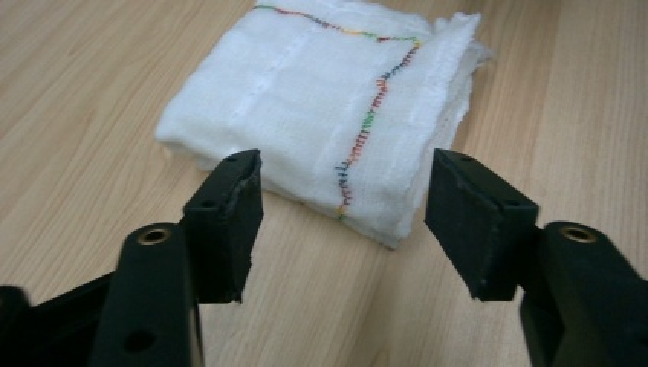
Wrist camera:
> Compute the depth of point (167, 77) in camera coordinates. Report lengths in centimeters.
roughly 23.2cm
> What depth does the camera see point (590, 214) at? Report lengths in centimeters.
roughly 14.9cm
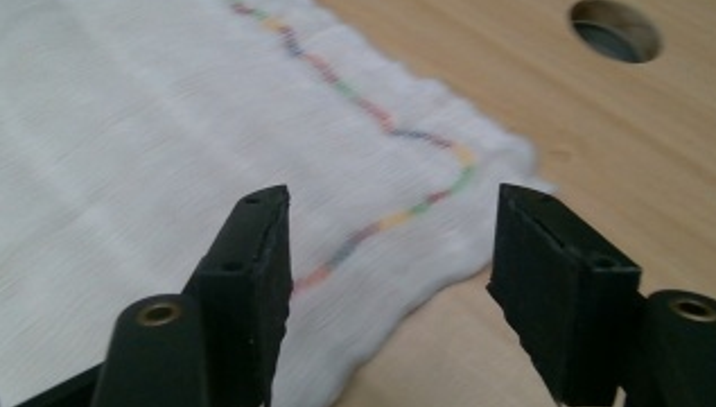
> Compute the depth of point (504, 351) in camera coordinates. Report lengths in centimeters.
roughly 15.9cm
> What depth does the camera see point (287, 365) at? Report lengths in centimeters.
roughly 14.8cm
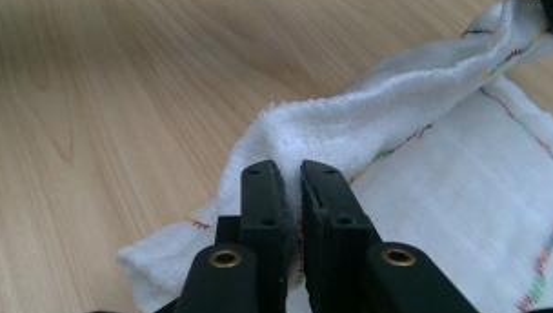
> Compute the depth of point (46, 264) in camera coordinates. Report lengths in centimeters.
roughly 14.9cm
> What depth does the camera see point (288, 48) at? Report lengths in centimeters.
roughly 25.9cm
